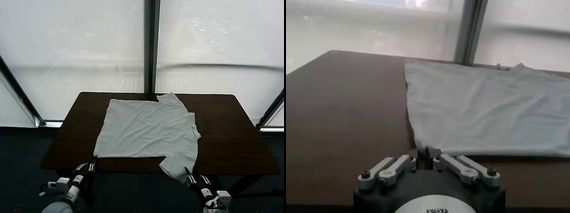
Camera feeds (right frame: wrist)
Quick sanity check: the spot at (x=337, y=197) more than 100 mm out from the camera? yep
Please tell me the depth of the spot at (x=411, y=31) as seen from the camera. 833 mm
How far away does the spot at (x=499, y=160) sit from the point where this was shot? 267 mm
what's the real distance the spot at (x=352, y=173) to the spot at (x=411, y=31) 757 mm
